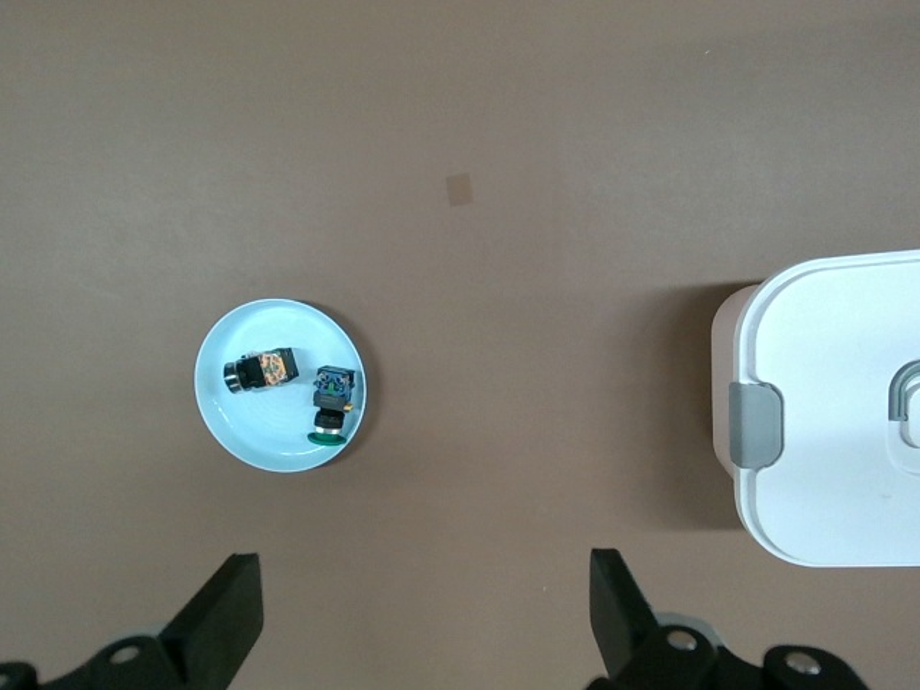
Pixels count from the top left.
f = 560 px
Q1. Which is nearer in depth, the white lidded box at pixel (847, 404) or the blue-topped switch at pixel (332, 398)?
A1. the white lidded box

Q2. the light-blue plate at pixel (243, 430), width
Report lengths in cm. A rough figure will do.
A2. 19 cm

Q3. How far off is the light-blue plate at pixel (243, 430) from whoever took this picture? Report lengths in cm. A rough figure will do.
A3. 60 cm

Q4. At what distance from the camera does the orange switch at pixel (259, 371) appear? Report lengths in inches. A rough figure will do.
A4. 22 in

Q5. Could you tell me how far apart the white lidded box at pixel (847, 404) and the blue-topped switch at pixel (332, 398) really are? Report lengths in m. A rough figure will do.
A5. 0.44 m

